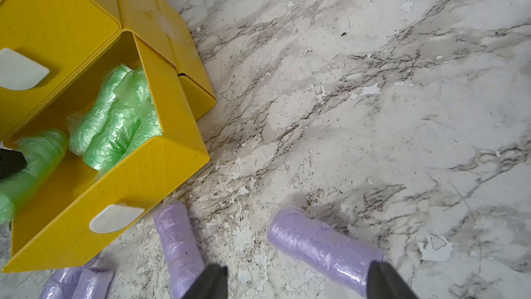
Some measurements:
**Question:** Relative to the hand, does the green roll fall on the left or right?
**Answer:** Left.

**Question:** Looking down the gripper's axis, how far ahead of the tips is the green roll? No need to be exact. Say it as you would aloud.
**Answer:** Five inches.

